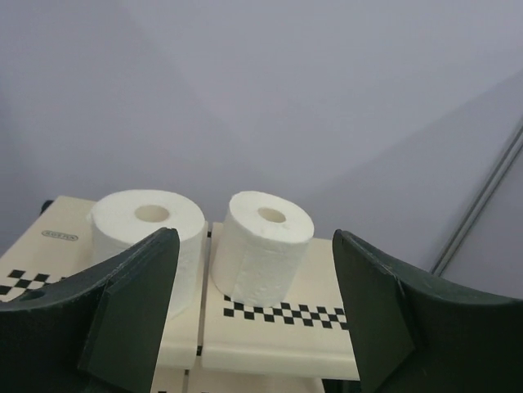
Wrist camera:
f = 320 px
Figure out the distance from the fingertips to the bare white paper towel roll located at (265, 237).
Approx. 19.5cm
